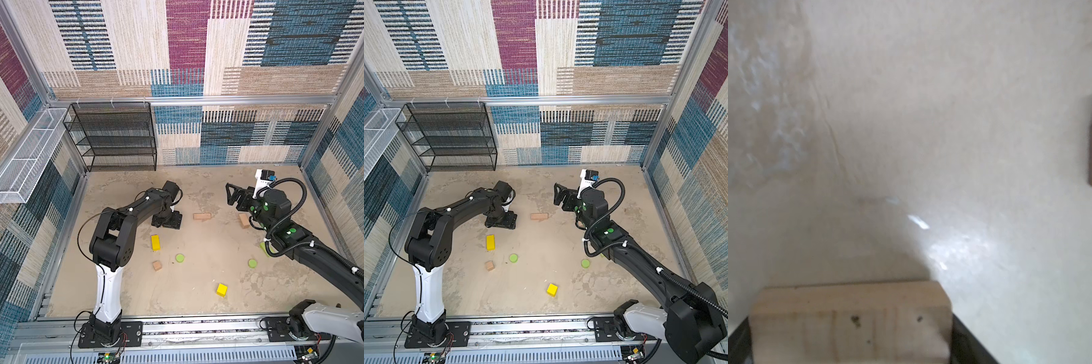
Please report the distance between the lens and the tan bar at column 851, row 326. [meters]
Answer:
about 0.081 m
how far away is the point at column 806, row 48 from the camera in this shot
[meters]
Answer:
about 0.070 m
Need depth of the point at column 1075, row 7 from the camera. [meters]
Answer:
about 0.096 m
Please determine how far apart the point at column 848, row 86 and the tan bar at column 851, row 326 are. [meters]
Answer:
about 0.081 m
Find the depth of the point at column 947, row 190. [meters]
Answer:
about 0.098 m
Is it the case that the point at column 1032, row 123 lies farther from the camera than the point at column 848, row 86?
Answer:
yes
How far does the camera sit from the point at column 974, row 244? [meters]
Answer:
about 0.108 m
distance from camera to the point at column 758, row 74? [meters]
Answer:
about 0.067 m
